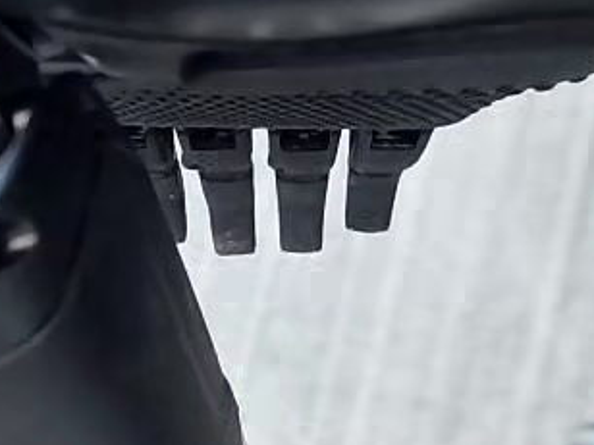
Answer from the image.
Q: What distance is pixel x=95, y=424 from the camera at? [inches] Reply in plain English.
A: The camera is 2.4 in from pixel x=95, y=424.
Q: Tell me how far into the scene pixel x=141, y=103 sits, measured from the camera. [inches] Reply in plain English.
A: I'd estimate 3.0 in.
Q: Distance of pixel x=103, y=340 from the lens? [inches] Reply in plain English.
A: 2.3 in from the camera.
Q: What's the as-the-crow-flies distance from pixel x=95, y=424 to pixel x=396, y=282? [inches] Reply in plain English.
A: About 24.6 in.
